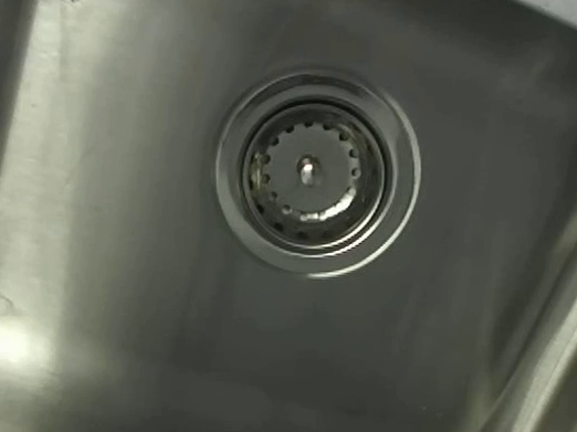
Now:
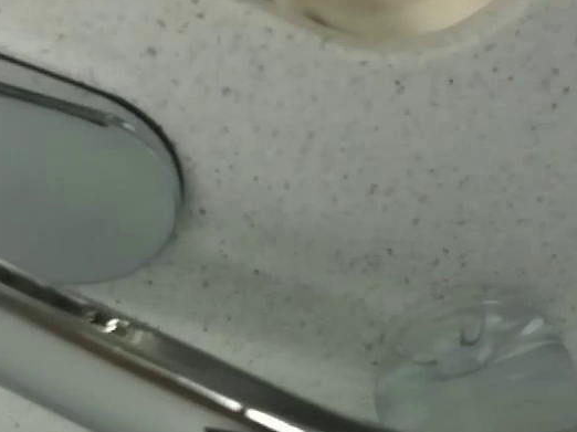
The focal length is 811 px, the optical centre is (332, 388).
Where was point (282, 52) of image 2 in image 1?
out of view
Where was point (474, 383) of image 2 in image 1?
out of view
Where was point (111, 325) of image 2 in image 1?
out of view
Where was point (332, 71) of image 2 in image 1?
out of view
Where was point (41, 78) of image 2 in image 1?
out of view
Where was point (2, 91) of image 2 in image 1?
out of view
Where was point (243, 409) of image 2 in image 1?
out of view
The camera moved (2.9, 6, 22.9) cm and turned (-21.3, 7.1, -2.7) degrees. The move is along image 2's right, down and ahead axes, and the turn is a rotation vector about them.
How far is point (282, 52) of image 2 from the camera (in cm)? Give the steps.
Same point in image 1: out of view, so can't triangulate
Estimated depth ≈ 20.8 cm
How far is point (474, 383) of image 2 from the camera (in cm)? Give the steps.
Same point in image 1: out of view, so can't triangulate
Estimated depth ≈ 28.7 cm
